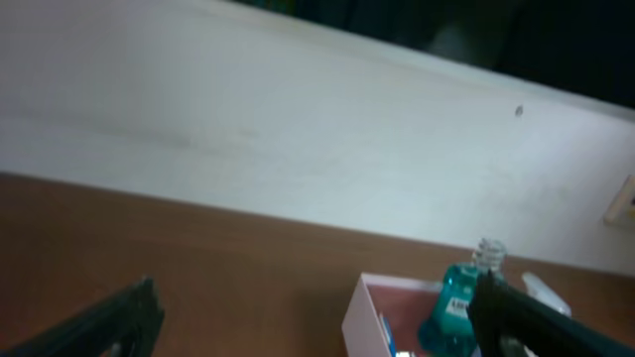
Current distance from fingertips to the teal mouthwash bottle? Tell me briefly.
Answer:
I estimate 16.2 in.
